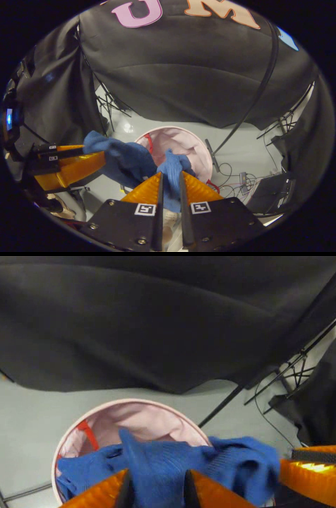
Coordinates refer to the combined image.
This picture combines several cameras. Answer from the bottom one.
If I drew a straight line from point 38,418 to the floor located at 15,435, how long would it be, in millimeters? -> Best guess: 151 millimeters.
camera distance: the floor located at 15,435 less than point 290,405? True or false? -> true
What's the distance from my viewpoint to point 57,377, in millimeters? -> Approximately 873 millimeters.
